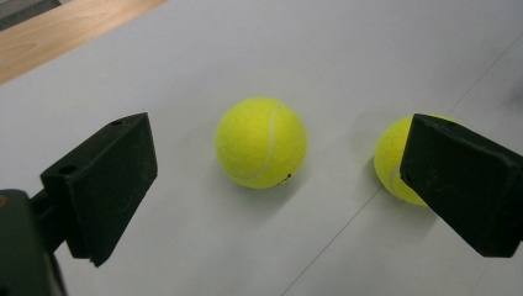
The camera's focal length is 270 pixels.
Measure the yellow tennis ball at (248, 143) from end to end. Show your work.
True span ≈ 6.2 cm
Endpoints: (215, 143), (306, 143)
Span in pixels = 306 - 215 = 91 px
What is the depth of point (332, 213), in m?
0.210
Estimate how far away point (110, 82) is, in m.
0.255
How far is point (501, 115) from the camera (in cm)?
26.0
